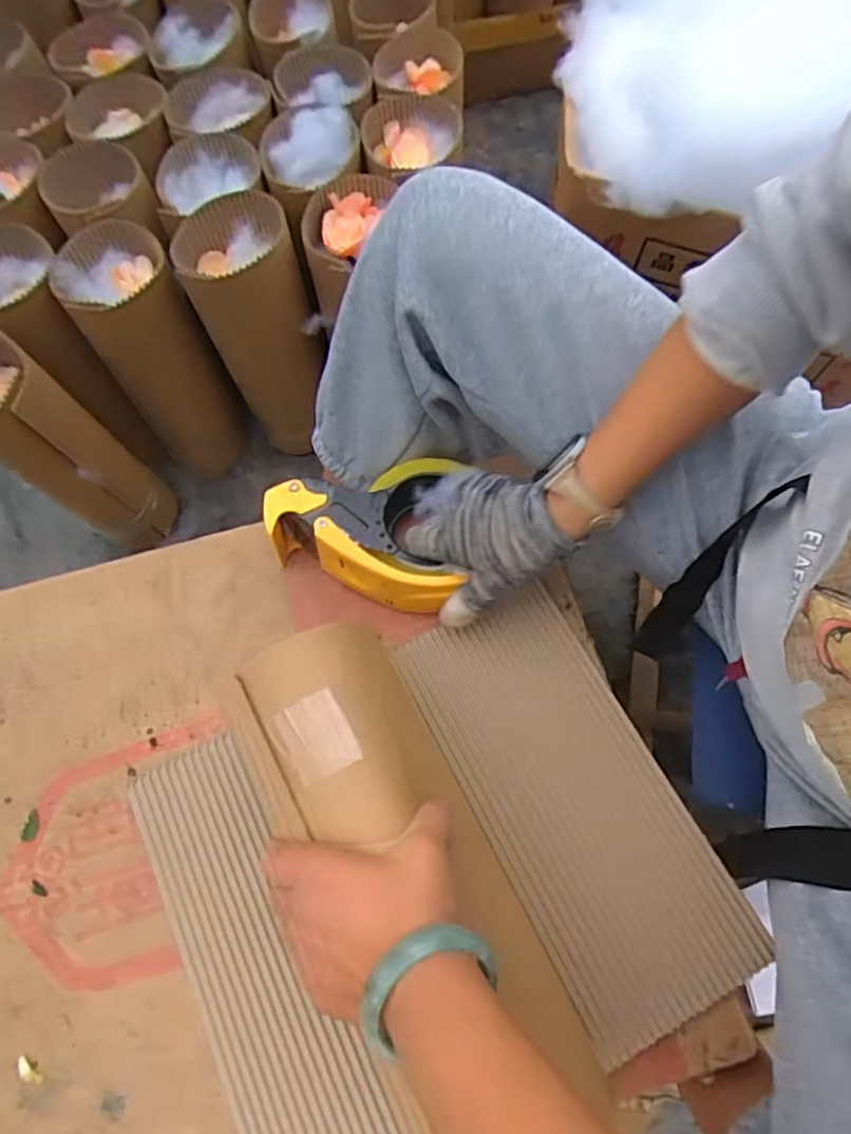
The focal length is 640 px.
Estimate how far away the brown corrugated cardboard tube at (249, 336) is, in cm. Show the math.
Opposite edges: (219, 198), (291, 455)
Physical size ≈ 27.3 cm
Apparent size = sqrt((291 - 219)^2 + (455 - 198)^2) = 267 px
Depth = focal length * physical size / apparent size = 640 * 27.3 / 267 = 65.4 cm
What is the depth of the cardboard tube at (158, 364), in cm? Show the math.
Opposite edges: (78, 231), (240, 456)
Physical size ≈ 27.5 cm
Apparent size = sqrt((240 - 78)^2 + (456 - 231)^2) = 277 px
Depth = focal length * physical size / apparent size = 640 * 27.5 / 277 = 63.5 cm
